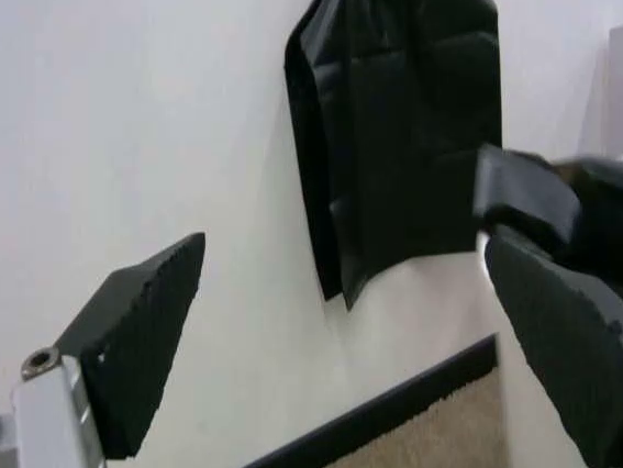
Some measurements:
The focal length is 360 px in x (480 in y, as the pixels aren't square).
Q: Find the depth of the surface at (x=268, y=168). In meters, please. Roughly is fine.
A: Maybe 0.49 m.
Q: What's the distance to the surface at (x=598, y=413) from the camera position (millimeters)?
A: Its depth is about 76 mm.
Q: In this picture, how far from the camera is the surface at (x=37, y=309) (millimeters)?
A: I'd say 419 mm.
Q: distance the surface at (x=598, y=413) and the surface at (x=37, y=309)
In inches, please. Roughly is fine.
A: I get 20 in.
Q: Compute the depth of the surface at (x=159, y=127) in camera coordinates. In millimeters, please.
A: 440 mm or so.
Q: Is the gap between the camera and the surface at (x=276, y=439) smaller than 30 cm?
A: no
